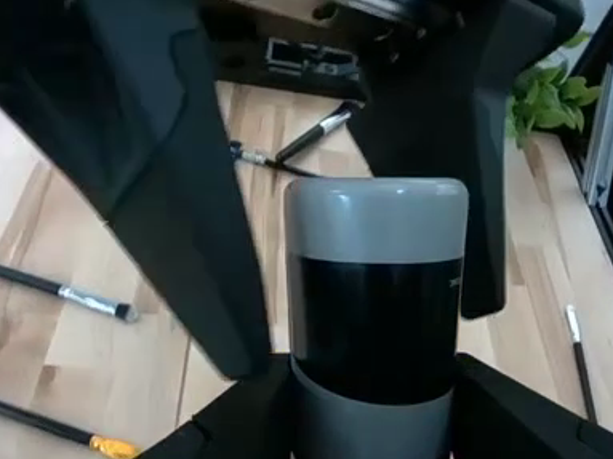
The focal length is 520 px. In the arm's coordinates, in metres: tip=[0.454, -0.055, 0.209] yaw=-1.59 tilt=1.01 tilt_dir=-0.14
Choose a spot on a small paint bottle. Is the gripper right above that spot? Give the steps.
Small paint bottle: pixel (380, 359)
Where the gripper would land: (372, 373)
Error right in the image: about -0.006 m
Error up in the image: about -0.010 m (measured parallel to the ground, though from here the point appears above the landing spot)
Image right, in the arm's axes = (cos(yaw), sin(yaw)) = (cos(-1.59), sin(-1.59)) = (-0.019, -1.000)
Image up, in the arm's axes = (-sin(yaw), cos(yaw)) = (1.000, -0.019)
Move = error right * image right + error up * image up = -0.006 * (-0.019, -1.000) + (-0.010) * (1.000, -0.019) = (-0.010, 0.006) m
Target = tip + move = (0.454, -0.055) + (-0.010, 0.006) = (0.444, -0.049) m
Distance to move = sqrt((-0.010)^2 + 0.006^2) = 0.012 m
Lined up (within 0.02 m)? 0.012 < 0.02, so yes
